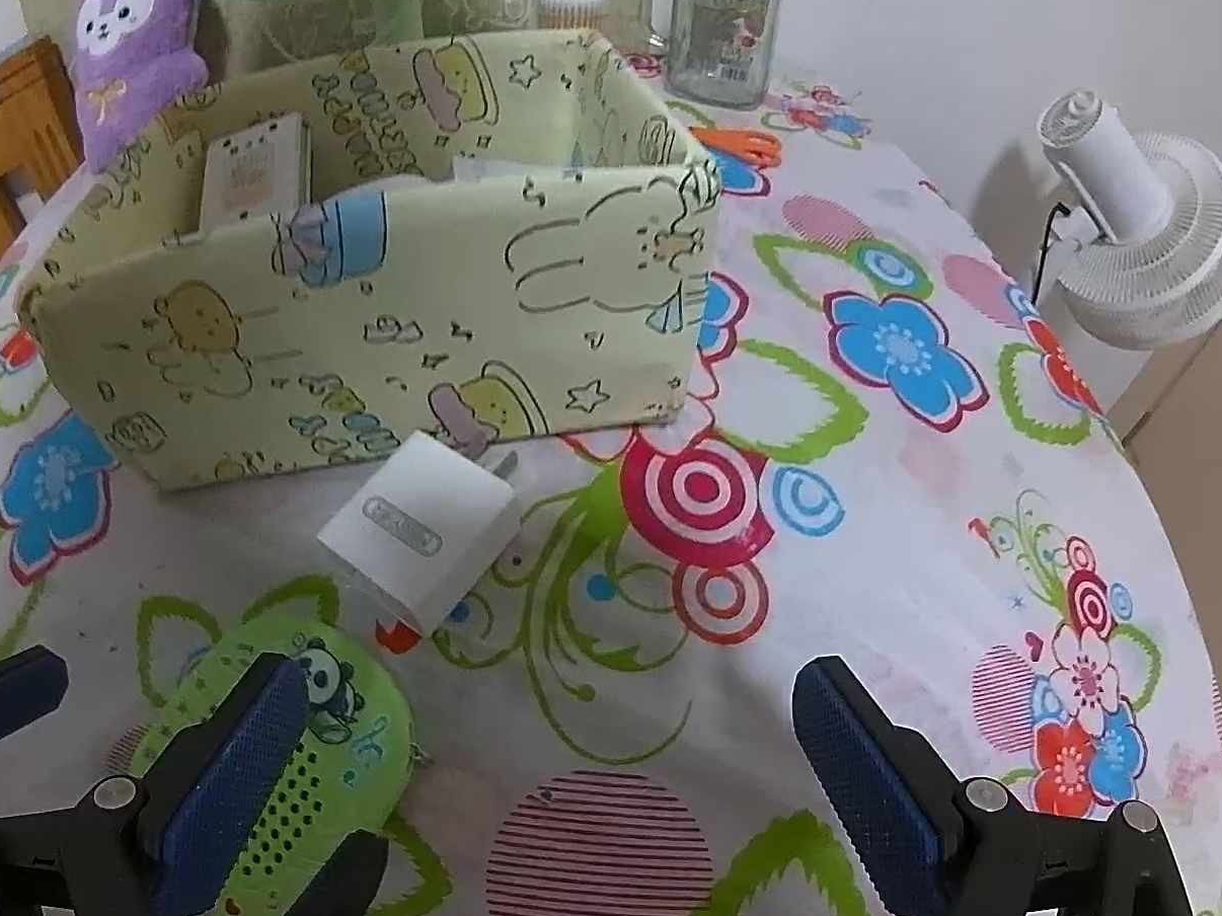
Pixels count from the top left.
If a robot cleared objects in order of distance from the camera, nearest first, would the white charger cube at pixel (428, 523) be cleared before the purple plush?
Answer: yes
Compared with the white charger cube at pixel (428, 523), does the purple plush need the focus ring turned more toward minimum focus?
Answer: no
Suppose the purple plush is rotated so it points at the white charger cube at pixel (428, 523). Does it then point right or left in the camera's view?
Answer: right
Would a robot that believes the white charger cube at pixel (428, 523) is further left than the purple plush in this view be mistaken?
Answer: yes
